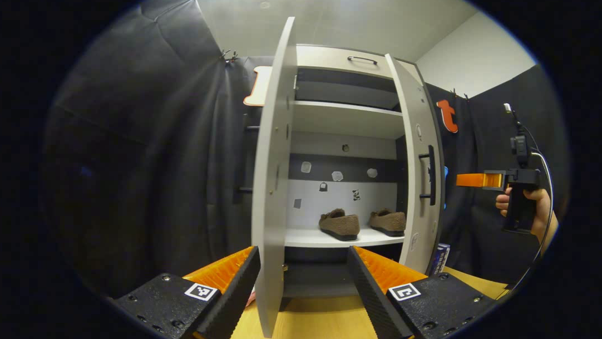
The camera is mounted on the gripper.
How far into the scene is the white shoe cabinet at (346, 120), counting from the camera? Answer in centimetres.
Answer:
Around 60.2cm.
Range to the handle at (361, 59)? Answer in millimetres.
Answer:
Around 518mm.
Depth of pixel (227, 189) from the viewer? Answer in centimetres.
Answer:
Around 77.1cm.
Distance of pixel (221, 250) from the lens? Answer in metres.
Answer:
Around 0.708m.
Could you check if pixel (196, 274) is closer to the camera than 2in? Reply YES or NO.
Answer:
NO.
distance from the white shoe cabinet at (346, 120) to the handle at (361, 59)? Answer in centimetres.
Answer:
Around 28.9cm.
